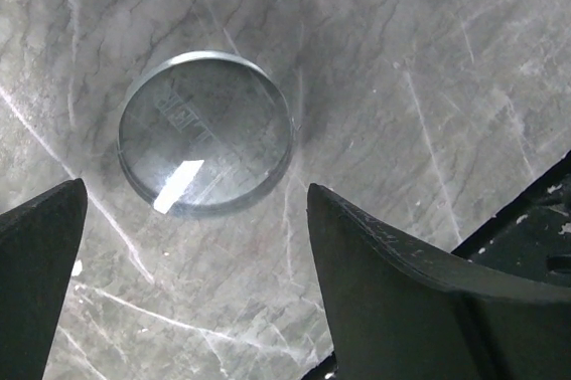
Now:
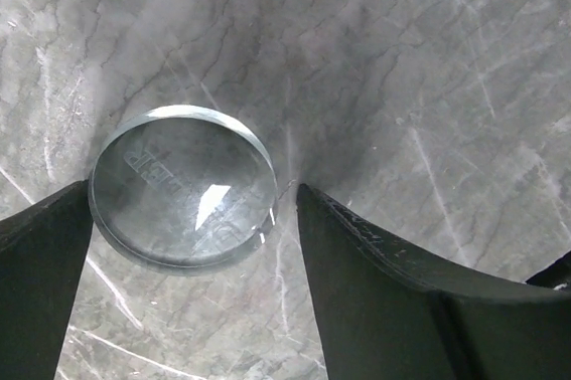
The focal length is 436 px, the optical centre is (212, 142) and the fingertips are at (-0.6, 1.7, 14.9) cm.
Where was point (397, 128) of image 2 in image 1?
[393, 72]
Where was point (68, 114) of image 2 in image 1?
[95, 59]
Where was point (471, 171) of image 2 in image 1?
[454, 112]
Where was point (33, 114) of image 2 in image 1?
[59, 60]
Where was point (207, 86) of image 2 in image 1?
[229, 32]
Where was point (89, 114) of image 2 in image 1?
[115, 59]
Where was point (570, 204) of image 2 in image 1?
[531, 141]
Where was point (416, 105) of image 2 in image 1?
[410, 50]
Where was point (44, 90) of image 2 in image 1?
[72, 36]
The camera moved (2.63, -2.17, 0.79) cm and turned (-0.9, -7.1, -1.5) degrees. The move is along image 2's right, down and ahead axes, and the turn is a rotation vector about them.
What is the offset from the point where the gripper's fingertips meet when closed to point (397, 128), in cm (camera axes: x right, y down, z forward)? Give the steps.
Match in image 1: (393, 72)
Lens distortion: small
Without the rotation = (393, 72) rotated by (0.9, 7.1, 1.5) degrees = (463, 66)
Parallax in x = 463 - 397 = 66 px
Pixels from centre = 463 - 212 = 251 px
Depth = (focal length × move right - pixels from centre × move ahead) / parallax = (436 × 2.63 - 251 × 0.79) / 66 = (1146.68 - 198.29) / 66 = 948.39 / 66 = 14.4 cm
Right of the camera = (x - centre x) × depth / focal length = (397 - 212) × 14.4 / 436 = 6.1 cm
Down from the camera = (y - centre y) × depth / focal length = (128 - 142) × 14.4 / 436 = -0.5 cm
From the fingertips = (right, down, depth) - fingertips = (6.1, -0.5, 14.4) - (-0.6, 1.7, 14.9) = (6.7, -2.2, -0.5) cm
Between the fingers? no
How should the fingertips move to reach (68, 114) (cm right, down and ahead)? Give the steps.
Match in image 1: (95, 59)
Lens distortion: small
Without the rotation = (95, 59) rotated by (0.9, 7.1, 1.5) degrees = (153, 52)
Parallax in x = 153 - 68 = 85 px
Pixels from centre = 153 - 212 = -59 px
Depth = (focal length × move right - pixels from centre × move ahead) / parallax = (436 × 2.63 - (-59) × 0.79) / 85 = (1146.68 - (-46.61)) / 85 = 1193.29 / 85 = 14.0 cm
Right of the camera = (x - centre x) × depth / focal length = (68 - 212) × 14.0 / 436 = -4.6 cm
Down from the camera = (y - centre y) × depth / focal length = (114 - 142) × 14.0 / 436 = -0.9 cm
From the fingertips = (right, down, depth) - fingertips = (-4.6, -0.9, 14.0) - (-0.6, 1.7, 14.9) = (-4.0, -2.6, -0.9) cm
Between the fingers? no
